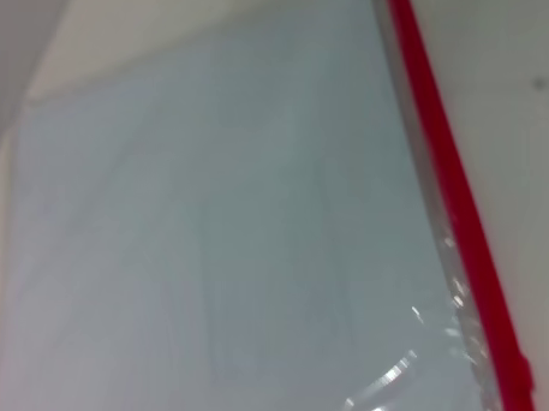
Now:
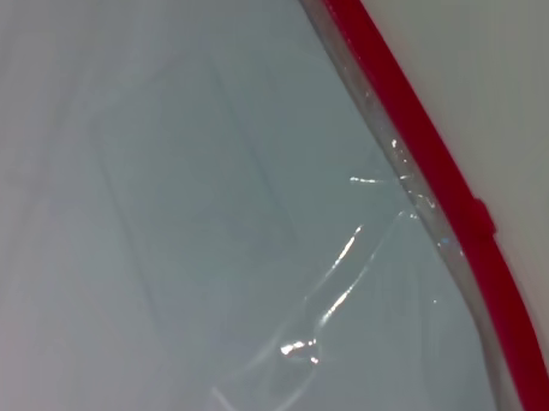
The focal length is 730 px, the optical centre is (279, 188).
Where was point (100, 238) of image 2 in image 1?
[182, 284]
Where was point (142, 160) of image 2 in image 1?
[232, 222]
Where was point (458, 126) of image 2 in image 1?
[520, 232]
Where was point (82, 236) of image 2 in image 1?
[166, 280]
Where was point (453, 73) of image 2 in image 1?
[520, 188]
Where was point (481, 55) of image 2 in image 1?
[546, 177]
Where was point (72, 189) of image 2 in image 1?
[164, 238]
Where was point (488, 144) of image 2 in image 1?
[544, 250]
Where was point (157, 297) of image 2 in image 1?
[226, 343]
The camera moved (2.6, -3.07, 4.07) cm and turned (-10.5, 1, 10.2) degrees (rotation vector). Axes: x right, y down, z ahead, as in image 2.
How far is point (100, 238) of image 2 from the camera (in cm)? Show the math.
Match in image 1: (182, 284)
Lens distortion: small
With the camera's turn undone = (182, 284) rotated by (10.5, -1, -10.2) degrees = (177, 167)
Shift in x = 177 - 100 = 77 px
Pixels from centre = 177 - 279 = -102 px
Depth = (focal length × move right - pixels from centre × move ahead) / shift = (730 × 2.6 - (-102) × 4.07) / 77 = (1898 - (-415.14)) / 77 = 2313.14 / 77 = 30.0 cm
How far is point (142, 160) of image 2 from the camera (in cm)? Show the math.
Match in image 1: (232, 222)
Lens distortion: small
With the camera's turn undone = (232, 222) rotated by (10.5, -1, -10.2) degrees = (214, 97)
Shift in x = 214 - 142 = 72 px
Pixels from centre = 214 - 279 = -65 px
Depth = (focal length × move right - pixels from centre × move ahead) / shift = (730 × 2.6 - (-65) × 4.07) / 72 = (1898 - (-264.55)) / 72 = 2162.55 / 72 = 30.0 cm
